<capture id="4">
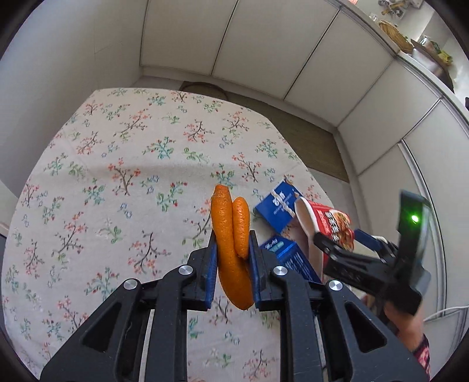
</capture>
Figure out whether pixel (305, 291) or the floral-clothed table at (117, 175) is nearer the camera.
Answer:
Pixel (305, 291)
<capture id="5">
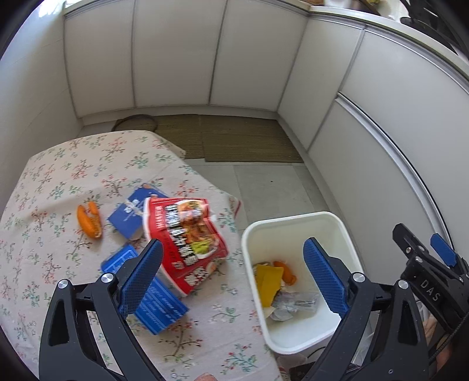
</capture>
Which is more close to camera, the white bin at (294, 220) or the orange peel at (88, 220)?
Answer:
The orange peel
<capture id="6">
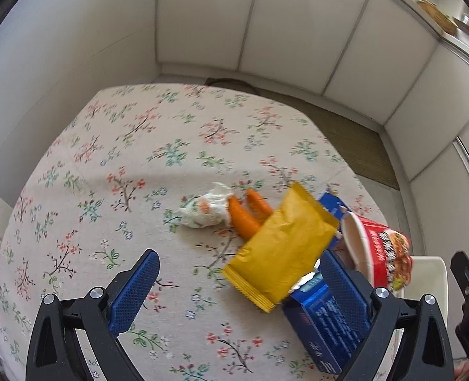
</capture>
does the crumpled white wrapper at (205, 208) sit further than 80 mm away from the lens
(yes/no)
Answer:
Yes
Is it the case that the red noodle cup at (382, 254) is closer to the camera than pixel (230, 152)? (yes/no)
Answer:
Yes
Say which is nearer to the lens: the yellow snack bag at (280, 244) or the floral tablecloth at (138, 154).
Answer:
The yellow snack bag
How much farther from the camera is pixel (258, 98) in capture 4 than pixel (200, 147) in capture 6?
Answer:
627 mm
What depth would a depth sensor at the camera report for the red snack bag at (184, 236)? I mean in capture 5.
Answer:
Approximately 203 mm
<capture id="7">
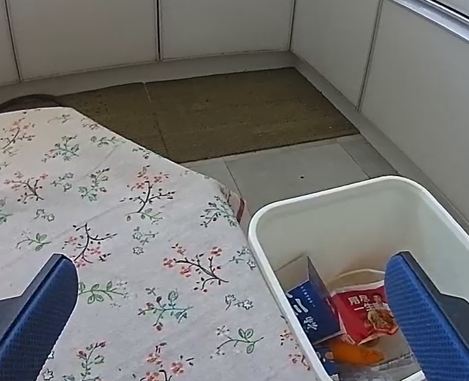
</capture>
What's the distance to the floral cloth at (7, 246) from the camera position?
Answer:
Approximately 345 mm
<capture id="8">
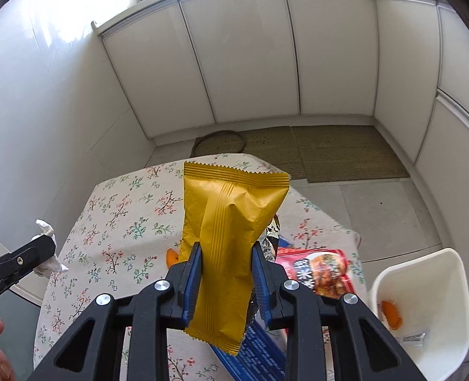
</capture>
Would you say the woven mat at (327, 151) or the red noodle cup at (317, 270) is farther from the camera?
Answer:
The woven mat
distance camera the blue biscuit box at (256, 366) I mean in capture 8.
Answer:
Approximately 130 mm
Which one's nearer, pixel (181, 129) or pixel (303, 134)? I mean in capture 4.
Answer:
Pixel (181, 129)
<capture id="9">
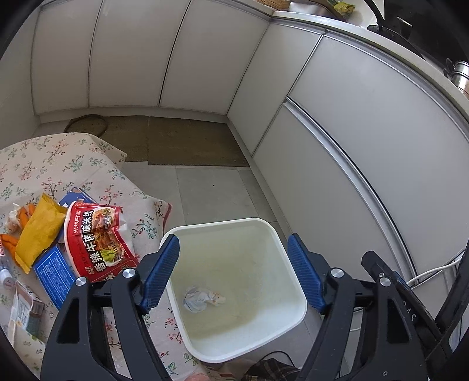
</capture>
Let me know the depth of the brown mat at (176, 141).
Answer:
Approximately 813 mm
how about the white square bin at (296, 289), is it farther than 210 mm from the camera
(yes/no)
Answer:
Yes
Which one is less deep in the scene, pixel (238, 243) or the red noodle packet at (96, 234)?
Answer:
The red noodle packet at (96, 234)
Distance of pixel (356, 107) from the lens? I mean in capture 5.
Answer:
Approximately 450 mm
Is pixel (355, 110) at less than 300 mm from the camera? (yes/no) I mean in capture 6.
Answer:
No
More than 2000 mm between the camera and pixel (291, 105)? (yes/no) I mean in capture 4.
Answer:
No
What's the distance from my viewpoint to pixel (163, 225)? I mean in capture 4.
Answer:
Approximately 218 mm
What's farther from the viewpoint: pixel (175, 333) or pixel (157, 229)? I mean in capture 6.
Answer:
Pixel (157, 229)
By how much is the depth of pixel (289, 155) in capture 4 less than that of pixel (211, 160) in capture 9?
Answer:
464 mm
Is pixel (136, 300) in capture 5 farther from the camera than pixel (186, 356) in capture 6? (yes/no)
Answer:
No
